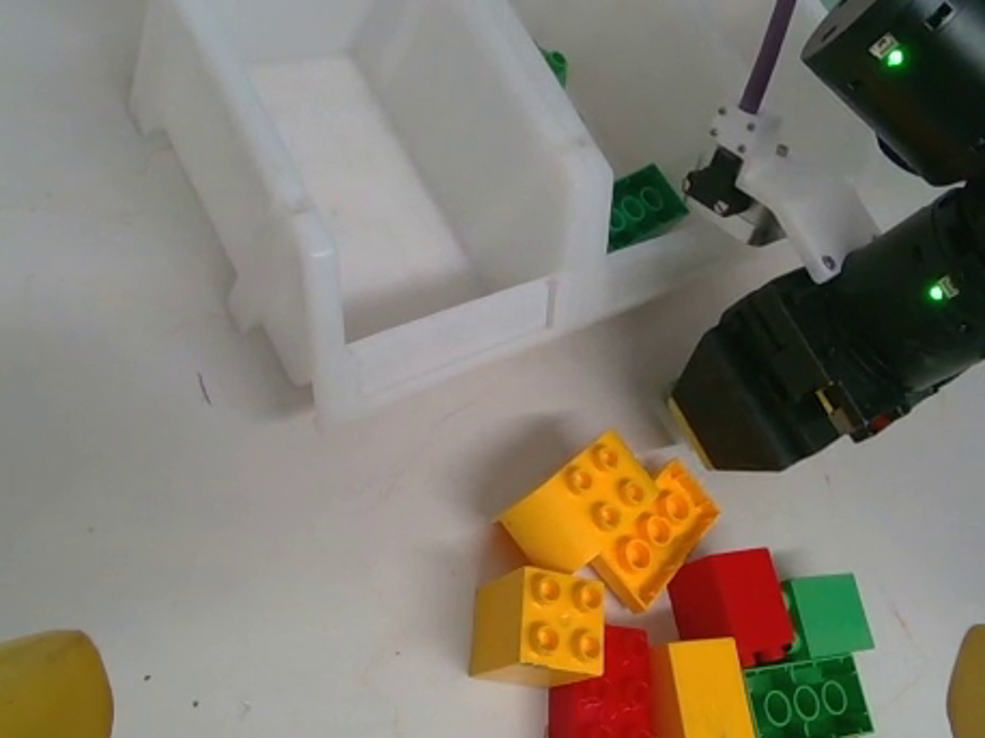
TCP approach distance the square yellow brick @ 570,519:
17.5 cm
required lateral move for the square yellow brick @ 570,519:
Right
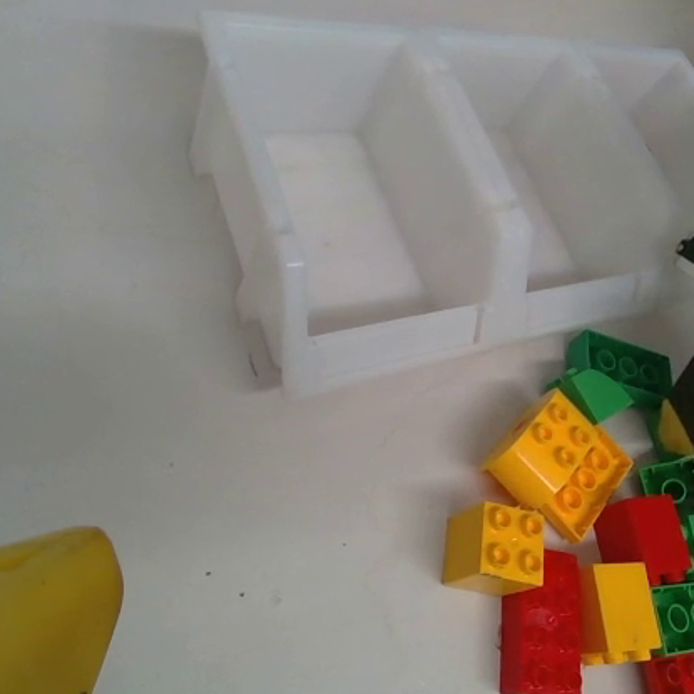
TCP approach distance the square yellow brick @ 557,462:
18.8 cm
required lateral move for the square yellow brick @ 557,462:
Right
